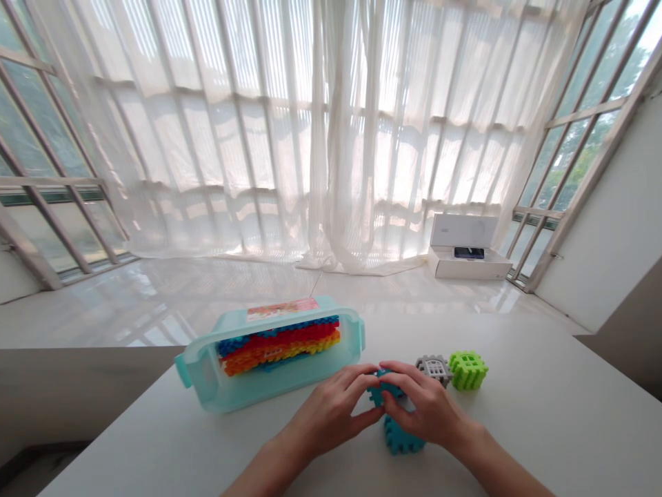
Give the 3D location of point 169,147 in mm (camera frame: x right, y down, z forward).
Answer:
(-581, -502, 1038)

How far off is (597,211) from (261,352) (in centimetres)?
105.0

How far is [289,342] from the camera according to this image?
1.456ft

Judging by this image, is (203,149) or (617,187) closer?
(617,187)

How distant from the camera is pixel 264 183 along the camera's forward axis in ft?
3.479

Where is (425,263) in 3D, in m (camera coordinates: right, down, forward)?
(0.519, 0.111, 1.112)

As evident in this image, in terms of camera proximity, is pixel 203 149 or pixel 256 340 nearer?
pixel 256 340

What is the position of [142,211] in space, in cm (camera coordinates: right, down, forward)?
(-78.4, -20.9, 120.9)

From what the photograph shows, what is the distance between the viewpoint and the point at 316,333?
1.477 feet

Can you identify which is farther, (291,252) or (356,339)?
(291,252)

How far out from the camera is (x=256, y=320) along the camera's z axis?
0.398 m

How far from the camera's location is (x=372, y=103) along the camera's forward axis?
75.4 cm

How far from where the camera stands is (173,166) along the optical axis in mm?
1076

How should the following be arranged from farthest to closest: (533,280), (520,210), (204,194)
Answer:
(204,194), (520,210), (533,280)

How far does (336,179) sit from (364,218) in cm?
23.2

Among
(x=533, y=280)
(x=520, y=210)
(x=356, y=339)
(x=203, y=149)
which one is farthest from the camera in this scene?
(x=203, y=149)

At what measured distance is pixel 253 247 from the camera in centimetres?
125.5

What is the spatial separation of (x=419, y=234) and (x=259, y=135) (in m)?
0.867

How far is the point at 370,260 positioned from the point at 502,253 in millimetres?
704

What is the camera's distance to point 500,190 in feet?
2.930

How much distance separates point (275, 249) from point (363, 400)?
3.313ft

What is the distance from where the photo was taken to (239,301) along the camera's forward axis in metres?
1.457

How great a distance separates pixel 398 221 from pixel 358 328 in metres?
0.792
